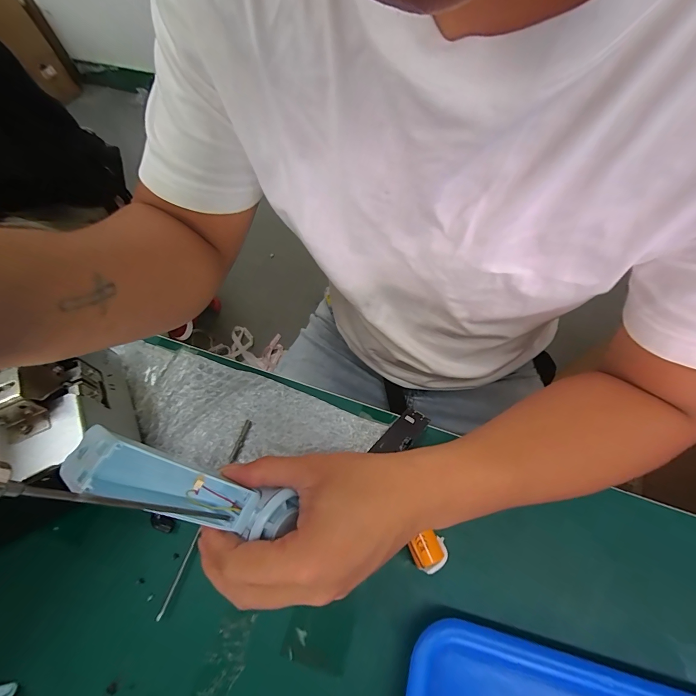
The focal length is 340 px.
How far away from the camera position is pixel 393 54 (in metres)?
0.169

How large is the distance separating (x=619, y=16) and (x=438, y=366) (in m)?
0.282

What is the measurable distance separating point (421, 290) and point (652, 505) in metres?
0.260

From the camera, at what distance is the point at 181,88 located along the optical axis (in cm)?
22.2

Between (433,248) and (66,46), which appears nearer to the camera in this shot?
(433,248)

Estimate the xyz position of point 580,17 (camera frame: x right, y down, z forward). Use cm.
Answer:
(9.0, -12.7, 13.1)

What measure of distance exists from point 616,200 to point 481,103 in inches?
3.46

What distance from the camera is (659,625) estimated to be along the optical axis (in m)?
0.239

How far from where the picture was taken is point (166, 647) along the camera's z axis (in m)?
0.237

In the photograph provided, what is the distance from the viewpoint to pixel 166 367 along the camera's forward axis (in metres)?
0.336

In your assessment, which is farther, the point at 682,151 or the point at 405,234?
the point at 405,234

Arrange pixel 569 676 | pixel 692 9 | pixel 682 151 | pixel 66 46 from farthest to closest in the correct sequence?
pixel 66 46 → pixel 569 676 → pixel 682 151 → pixel 692 9

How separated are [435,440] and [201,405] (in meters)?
0.212

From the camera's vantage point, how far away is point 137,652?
237 millimetres

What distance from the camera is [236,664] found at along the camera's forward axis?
232mm

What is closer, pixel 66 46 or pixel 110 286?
pixel 110 286

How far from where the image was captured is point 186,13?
0.641ft

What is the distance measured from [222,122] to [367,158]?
10.1 centimetres

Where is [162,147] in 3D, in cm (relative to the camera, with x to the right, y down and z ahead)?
(-13.3, -14.3, 24.4)

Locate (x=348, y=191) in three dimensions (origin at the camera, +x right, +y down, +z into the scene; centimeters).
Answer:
(0.0, -12.0, 26.2)

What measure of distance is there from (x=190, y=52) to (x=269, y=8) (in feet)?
0.186

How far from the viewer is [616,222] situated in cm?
18.7

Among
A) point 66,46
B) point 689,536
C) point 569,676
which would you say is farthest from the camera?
point 66,46
